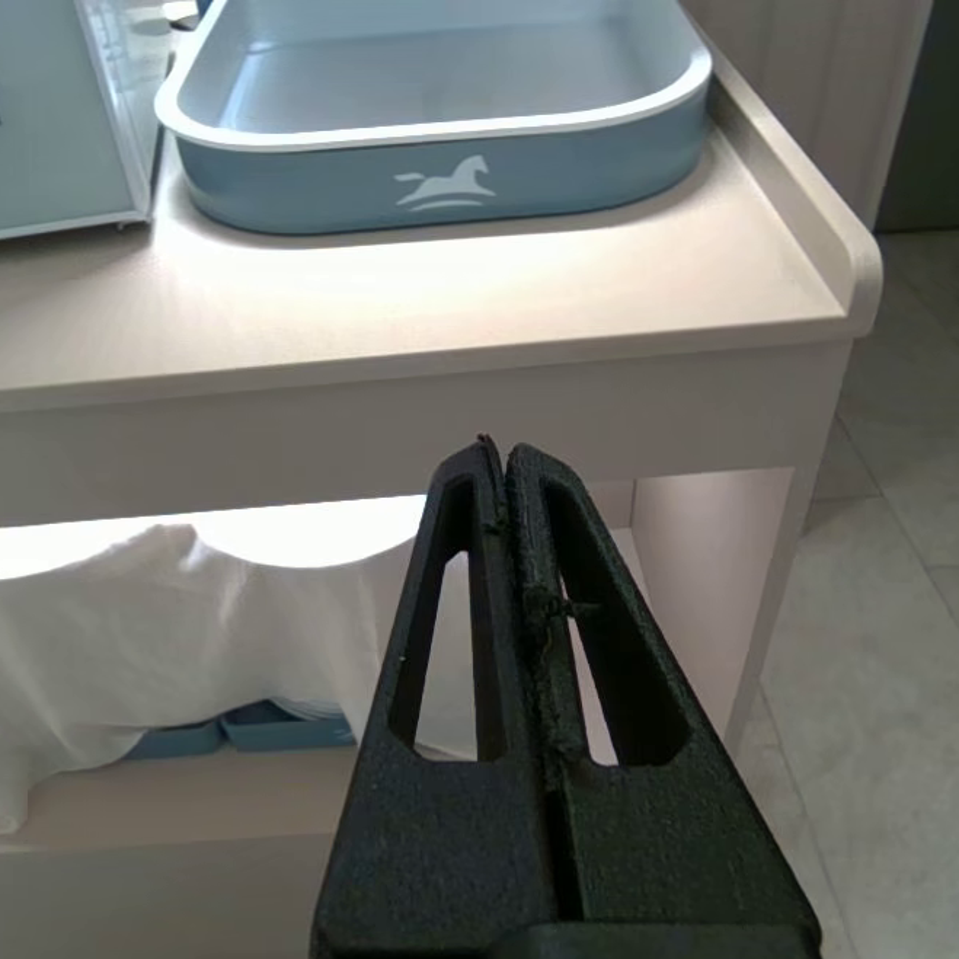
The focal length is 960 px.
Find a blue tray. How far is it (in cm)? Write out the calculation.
Pixel: (166, 744)
Edge pixels: (131, 749), (222, 735)
Size in the image = sqrt((222 - 131)**2 + (749 - 735)**2) = 92 px
Real size ~ 8.3 cm
Depth = focal length * real size / size in the image = 960 * 8.3 / 92 = 86.6 cm
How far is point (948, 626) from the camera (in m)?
1.389
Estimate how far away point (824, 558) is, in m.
1.484
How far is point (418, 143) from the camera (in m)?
0.530
